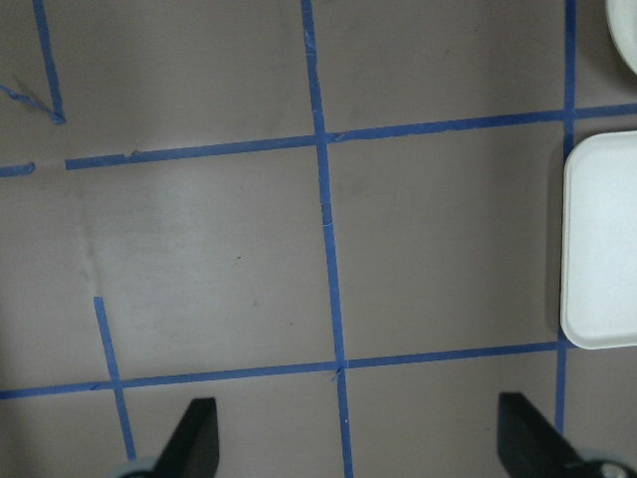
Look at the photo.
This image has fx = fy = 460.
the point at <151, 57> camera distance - 42.9 cm
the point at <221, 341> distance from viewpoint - 49.4 cm
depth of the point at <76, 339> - 49.4 cm
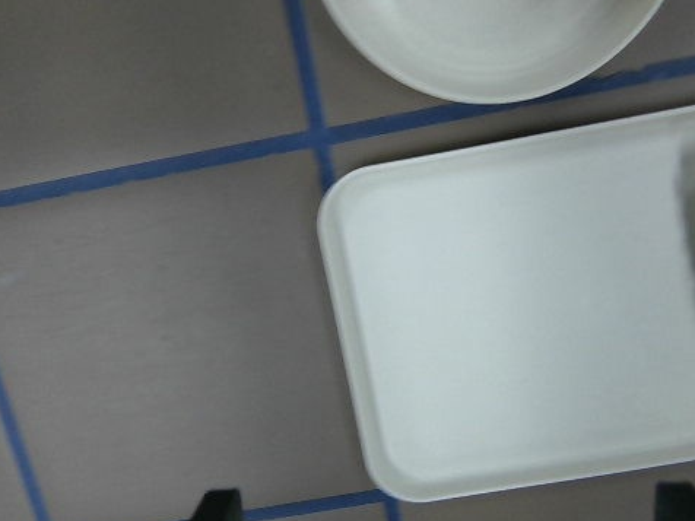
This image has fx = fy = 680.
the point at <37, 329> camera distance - 44.5 cm
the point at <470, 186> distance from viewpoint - 39.7 cm
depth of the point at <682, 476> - 43.6 cm
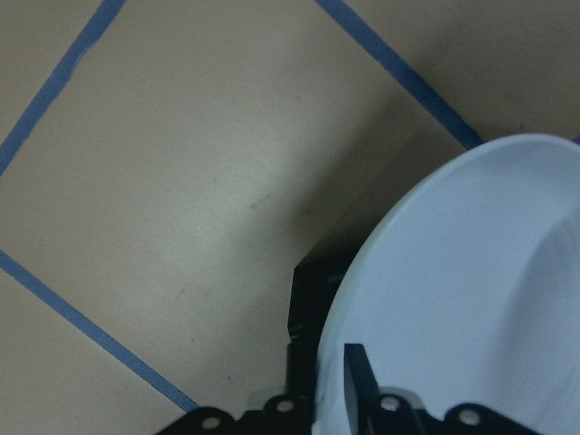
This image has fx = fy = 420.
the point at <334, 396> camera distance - 19.2 cm
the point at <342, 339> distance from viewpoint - 18.6 cm
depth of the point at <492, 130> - 22.8 cm
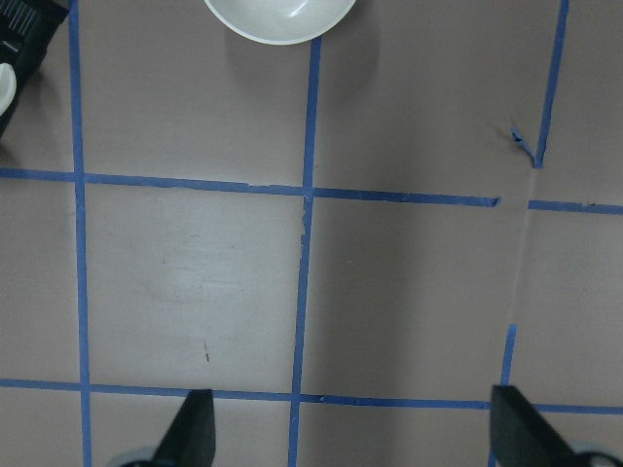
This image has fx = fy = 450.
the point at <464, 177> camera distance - 48.3 cm
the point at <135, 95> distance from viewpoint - 46.0 cm
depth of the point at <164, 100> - 46.2 cm
